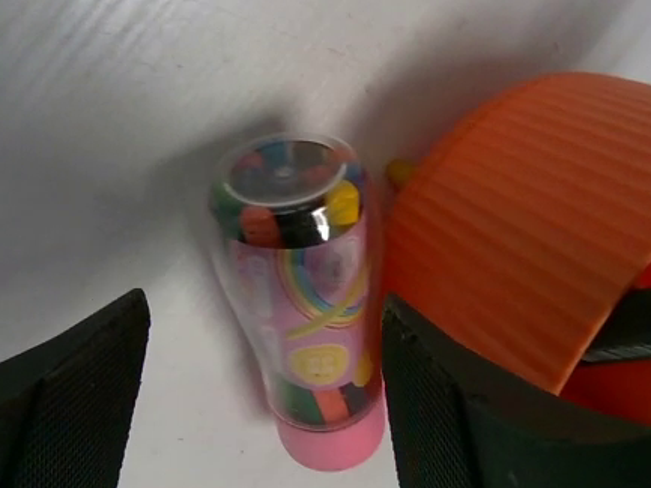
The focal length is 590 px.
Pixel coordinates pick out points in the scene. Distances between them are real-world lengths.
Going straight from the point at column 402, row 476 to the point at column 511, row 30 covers 16.3 centimeters.
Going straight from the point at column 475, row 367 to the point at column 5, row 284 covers 12.5 centimeters.
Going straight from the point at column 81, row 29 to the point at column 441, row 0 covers 11.3 centimeters.
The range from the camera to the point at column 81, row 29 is 13.5 centimeters.
